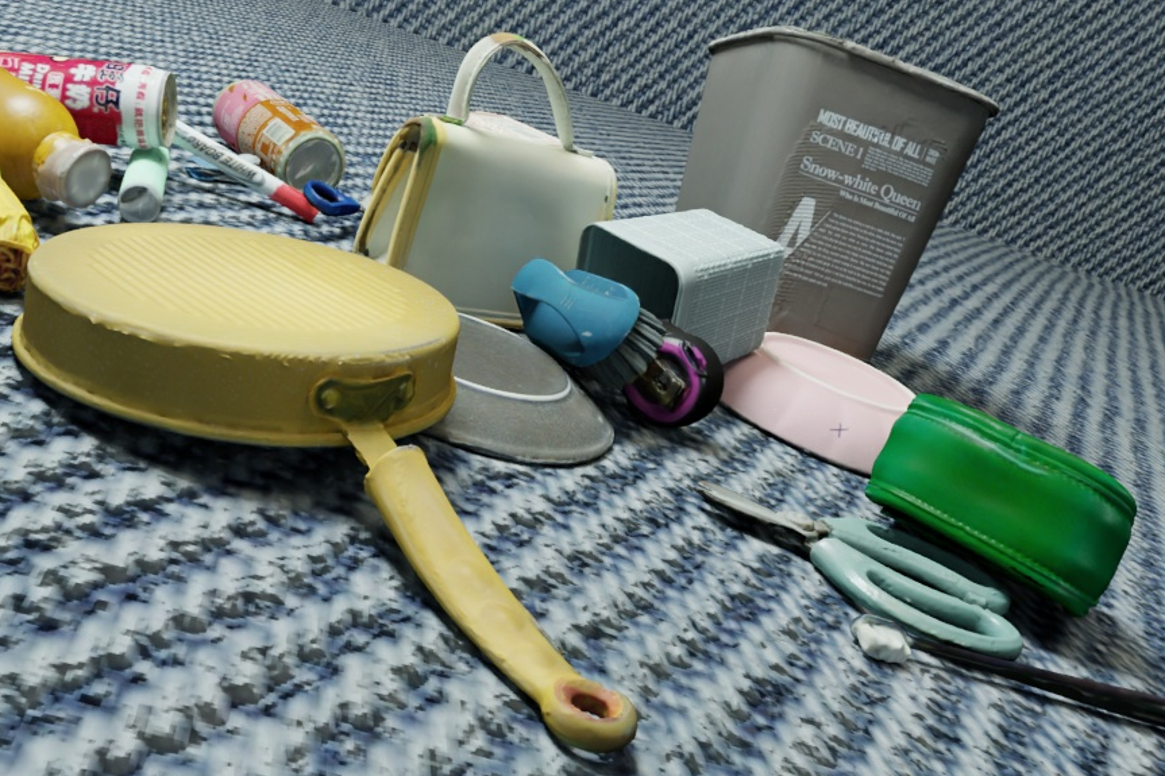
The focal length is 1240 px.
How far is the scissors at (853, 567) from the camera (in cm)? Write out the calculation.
Edges: (696, 488), (1013, 625)
Physical span across the line of sight ≈ 17.7 cm
Span in pixels = √((1013 − 696)² + (625 − 488)²) = 345 px
Distance = focal length × physical span ÷ span in pixels = 1240 × 17.7 ÷ 345 = 63.6 cm
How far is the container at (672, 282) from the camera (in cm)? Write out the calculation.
Edges: (585, 228), (760, 344)
Physical span across the line of sight ≈ 13.8 cm
Span in pixels = √((760 − 585)² + (344 − 228)²) = 210 px
Distance = focal length × physical span ÷ span in pixels = 1240 × 13.8 ÷ 210 = 81.5 cm
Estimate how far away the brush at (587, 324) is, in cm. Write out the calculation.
Edges: (516, 273), (651, 362)
Physical span across the line of sight ≈ 9.5 cm
Span in pixels = √((651 − 516)² + (362 − 273)²) = 162 px
Distance = focal length × physical span ÷ span in pixels = 1240 × 9.5 ÷ 162 = 72.7 cm
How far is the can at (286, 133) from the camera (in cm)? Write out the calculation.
Edges: (218, 94), (339, 182)
Physical span across the line of sight ≈ 11.8 cm
Span in pixels = √((339 − 218)² + (182 − 94)²) = 150 px
Distance = focal length × physical span ÷ span in pixels = 1240 × 11.8 ÷ 150 = 97.5 cm
